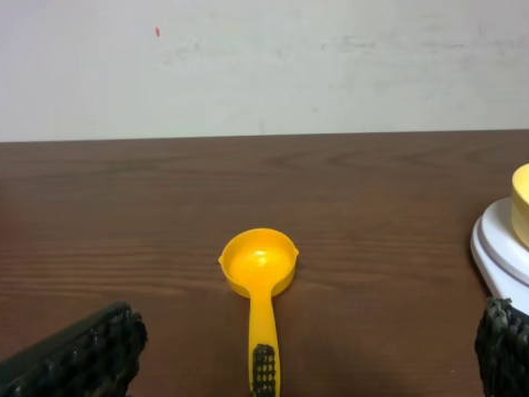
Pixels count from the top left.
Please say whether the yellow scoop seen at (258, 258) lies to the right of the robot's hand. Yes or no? No.
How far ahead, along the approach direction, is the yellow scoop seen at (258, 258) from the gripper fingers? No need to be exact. About 20 centimetres.
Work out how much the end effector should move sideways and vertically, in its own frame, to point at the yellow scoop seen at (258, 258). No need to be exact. Left: 5 centimetres, down: 12 centimetres.
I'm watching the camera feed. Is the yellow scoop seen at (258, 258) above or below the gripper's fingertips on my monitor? Above.
